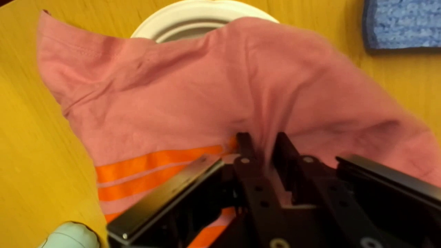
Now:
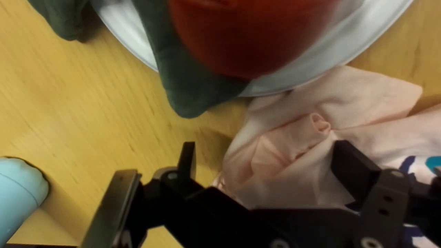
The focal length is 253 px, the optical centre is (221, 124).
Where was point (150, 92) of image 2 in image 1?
hidden
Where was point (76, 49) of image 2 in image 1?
hidden
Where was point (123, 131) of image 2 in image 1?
hidden
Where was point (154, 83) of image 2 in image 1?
hidden
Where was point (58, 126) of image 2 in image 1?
hidden
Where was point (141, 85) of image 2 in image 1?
hidden
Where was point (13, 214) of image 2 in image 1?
out of view
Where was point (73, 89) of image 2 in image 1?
hidden
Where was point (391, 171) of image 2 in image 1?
on the gripper
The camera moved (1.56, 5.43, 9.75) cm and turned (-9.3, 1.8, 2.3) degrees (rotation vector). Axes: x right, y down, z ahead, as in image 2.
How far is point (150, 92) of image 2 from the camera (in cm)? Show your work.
Match in image 1: hidden, so can't triangulate
Depth by eye ≈ 19.7 cm
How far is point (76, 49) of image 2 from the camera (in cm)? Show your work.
Match in image 1: hidden, so can't triangulate
Depth by eye ≈ 18.7 cm
